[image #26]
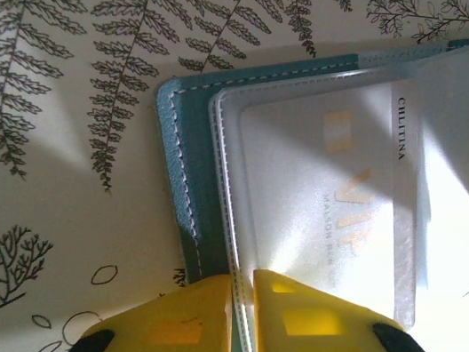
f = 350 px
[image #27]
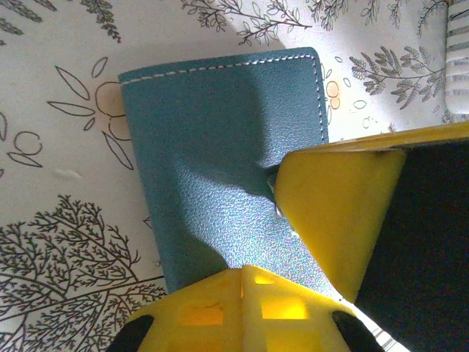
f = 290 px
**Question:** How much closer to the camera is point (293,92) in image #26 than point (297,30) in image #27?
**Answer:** 0.026 m

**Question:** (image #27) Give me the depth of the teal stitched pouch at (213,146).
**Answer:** 0.083 m

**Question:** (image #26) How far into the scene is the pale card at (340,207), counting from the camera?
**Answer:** 0.104 m

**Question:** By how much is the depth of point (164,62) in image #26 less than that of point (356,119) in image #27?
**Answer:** 0.064 m

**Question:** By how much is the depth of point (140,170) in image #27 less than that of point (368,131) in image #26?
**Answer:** 0.023 m

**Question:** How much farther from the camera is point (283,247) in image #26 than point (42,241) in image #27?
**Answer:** 0.023 m

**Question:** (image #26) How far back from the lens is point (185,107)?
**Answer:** 0.083 m

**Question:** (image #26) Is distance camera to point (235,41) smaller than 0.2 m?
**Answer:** yes

